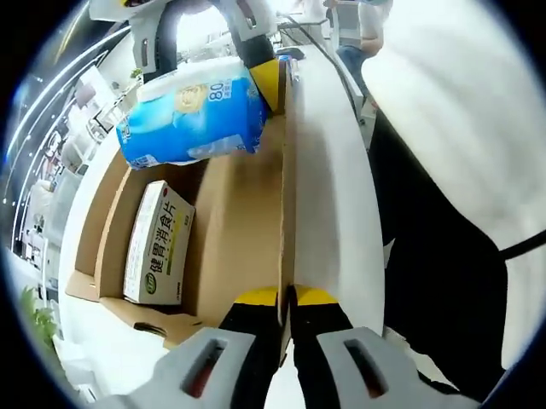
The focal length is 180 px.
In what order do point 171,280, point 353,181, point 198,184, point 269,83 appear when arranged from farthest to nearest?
point 198,184 > point 353,181 > point 171,280 > point 269,83

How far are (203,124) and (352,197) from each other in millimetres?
154

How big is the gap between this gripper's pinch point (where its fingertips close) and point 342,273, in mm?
62

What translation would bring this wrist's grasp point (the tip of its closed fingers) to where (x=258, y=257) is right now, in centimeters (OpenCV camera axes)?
(-2.1, -0.4, 4.0)

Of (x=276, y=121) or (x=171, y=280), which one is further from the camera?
(x=276, y=121)

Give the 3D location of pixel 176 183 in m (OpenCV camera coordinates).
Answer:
(-0.132, -0.031, 0.194)

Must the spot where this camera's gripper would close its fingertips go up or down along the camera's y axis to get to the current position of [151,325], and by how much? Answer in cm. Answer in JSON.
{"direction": "down", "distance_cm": 2.9}

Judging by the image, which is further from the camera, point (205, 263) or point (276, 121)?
point (276, 121)

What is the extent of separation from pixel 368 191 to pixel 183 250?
8.32 inches

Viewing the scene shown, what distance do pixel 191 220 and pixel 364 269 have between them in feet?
0.626

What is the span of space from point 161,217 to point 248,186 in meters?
0.102

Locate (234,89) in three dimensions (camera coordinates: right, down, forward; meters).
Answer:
(-0.023, -0.056, 0.070)

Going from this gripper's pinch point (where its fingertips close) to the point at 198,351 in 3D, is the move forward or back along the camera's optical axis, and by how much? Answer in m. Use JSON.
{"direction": "back", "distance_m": 0.080}

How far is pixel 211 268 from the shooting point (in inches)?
6.61

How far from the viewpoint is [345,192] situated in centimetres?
18.3

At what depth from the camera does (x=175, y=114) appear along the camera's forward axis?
2.91 inches

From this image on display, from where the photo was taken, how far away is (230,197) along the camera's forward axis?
0.200 meters

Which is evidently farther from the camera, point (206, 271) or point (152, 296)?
point (206, 271)

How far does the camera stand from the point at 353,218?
16.9 centimetres

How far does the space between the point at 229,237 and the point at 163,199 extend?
0.254ft

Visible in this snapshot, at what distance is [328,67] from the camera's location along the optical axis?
12.69 inches

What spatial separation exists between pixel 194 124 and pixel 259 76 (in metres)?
0.063

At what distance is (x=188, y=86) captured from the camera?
0.227 feet

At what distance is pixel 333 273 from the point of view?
151 millimetres

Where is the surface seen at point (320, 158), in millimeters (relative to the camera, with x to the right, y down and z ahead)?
(44, -60, 207)

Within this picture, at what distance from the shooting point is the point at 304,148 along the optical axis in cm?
21.8

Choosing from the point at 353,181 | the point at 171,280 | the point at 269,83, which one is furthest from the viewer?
the point at 353,181
